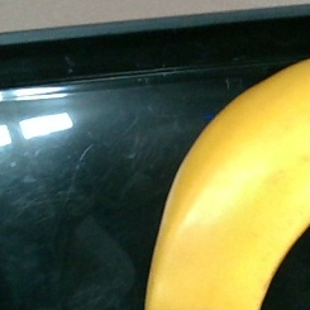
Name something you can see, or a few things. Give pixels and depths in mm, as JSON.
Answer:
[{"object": "banana", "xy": [264, 253], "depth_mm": 120}]

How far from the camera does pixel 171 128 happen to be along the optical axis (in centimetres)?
24.7

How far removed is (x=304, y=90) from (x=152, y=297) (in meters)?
0.066

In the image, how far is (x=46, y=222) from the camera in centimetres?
26.2

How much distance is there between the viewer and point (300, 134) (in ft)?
0.378

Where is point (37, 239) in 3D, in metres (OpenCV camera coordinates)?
(-0.060, 0.044, 0.263)

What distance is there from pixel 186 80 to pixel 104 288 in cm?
11.6

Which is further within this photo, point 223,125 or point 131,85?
point 131,85

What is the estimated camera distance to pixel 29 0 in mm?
251

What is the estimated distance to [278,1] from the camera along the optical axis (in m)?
0.234

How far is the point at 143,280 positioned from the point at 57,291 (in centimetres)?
4.6

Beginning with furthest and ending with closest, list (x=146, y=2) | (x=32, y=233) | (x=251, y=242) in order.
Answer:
(x=32, y=233)
(x=146, y=2)
(x=251, y=242)

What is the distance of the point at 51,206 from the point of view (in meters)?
0.260

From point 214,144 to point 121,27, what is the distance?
47 millimetres

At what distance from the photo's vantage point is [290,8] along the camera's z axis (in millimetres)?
140

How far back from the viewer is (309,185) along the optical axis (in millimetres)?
115

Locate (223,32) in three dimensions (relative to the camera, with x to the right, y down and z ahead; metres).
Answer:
(0.022, -0.039, 0.158)

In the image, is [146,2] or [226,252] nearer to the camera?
[226,252]
